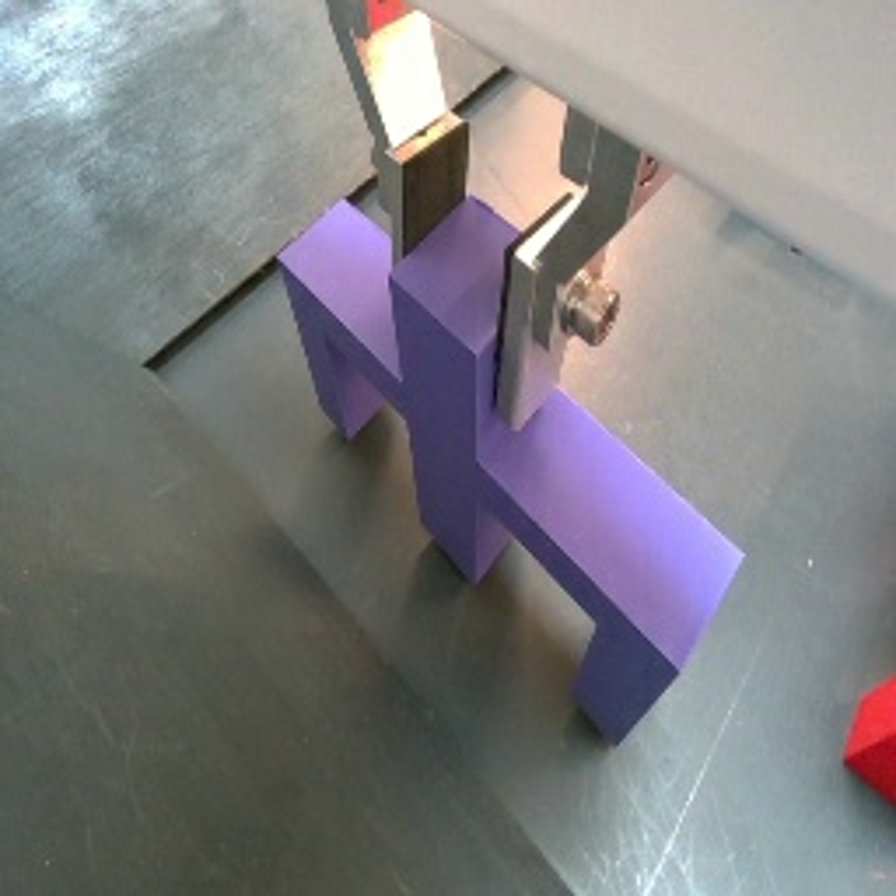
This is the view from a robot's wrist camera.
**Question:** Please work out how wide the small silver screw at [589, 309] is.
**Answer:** 1.2 centimetres.

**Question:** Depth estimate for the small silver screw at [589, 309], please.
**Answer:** 11.7 centimetres.

